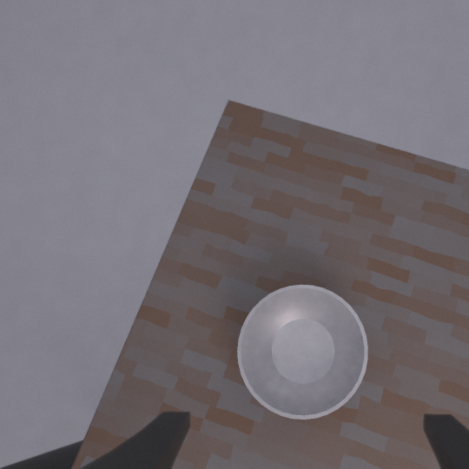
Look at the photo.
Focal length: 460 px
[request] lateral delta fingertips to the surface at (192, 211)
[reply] 11.3 centimeters to the left
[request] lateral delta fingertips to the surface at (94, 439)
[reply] 18.3 centimeters to the left
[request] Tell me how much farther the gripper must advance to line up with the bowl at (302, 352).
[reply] 27.7 centimeters
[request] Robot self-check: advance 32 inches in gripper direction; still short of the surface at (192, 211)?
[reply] no
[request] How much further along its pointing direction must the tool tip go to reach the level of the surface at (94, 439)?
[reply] 25.4 centimeters
